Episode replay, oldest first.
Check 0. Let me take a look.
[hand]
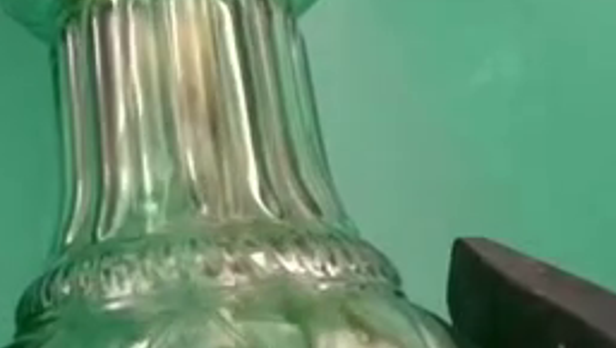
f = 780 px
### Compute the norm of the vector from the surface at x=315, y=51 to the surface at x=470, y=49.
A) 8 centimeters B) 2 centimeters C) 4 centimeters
C)

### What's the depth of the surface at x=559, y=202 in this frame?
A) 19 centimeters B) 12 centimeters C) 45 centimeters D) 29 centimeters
A)

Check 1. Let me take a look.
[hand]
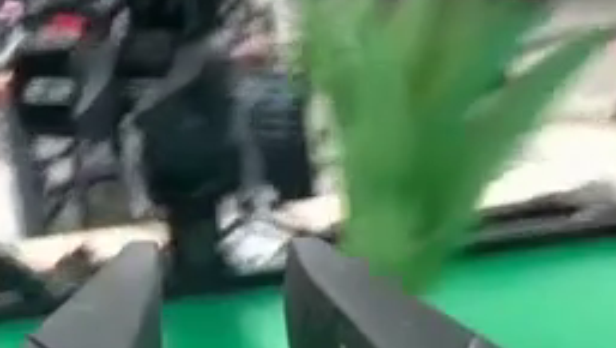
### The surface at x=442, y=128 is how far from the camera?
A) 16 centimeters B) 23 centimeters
B)

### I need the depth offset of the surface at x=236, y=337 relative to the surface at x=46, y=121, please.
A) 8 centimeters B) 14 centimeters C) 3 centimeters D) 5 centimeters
B)

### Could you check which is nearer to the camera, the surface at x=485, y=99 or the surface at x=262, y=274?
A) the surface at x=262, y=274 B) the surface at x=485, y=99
B)

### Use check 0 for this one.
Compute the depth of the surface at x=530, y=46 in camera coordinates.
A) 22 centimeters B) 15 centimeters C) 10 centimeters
A)

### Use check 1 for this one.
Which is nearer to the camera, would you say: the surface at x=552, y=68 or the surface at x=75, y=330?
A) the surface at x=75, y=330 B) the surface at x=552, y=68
A)

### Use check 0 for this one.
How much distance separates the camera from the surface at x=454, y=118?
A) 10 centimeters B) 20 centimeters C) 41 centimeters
B)

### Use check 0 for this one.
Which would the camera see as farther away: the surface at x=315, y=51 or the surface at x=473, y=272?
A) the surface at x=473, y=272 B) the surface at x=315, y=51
B)

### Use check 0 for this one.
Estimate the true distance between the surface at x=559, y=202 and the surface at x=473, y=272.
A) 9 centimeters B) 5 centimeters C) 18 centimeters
A)

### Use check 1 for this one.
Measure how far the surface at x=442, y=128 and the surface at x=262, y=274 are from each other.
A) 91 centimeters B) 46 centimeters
B)

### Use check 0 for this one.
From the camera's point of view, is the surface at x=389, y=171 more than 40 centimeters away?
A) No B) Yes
A)

